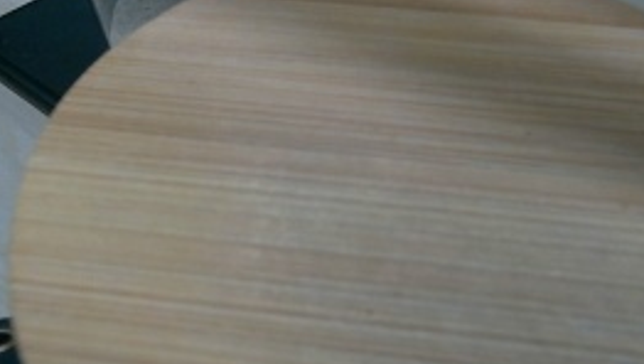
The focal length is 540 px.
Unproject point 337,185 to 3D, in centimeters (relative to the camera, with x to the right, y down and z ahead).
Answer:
(0.2, 0.0, 5.7)

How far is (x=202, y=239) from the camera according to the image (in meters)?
0.054

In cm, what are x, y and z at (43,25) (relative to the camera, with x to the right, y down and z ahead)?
(-12.9, -7.2, 24.7)

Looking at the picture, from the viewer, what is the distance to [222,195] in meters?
0.057

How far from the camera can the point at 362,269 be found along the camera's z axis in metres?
0.052

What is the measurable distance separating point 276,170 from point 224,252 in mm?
11

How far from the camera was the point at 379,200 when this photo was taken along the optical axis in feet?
0.184

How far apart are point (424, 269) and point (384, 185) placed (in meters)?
0.010

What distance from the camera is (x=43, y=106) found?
21.7cm

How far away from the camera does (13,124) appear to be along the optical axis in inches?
8.89

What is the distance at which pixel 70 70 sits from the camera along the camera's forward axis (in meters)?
0.228

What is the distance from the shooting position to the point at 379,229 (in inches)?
2.13

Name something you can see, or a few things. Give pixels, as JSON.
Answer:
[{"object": "wooden lid", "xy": [443, 232]}]
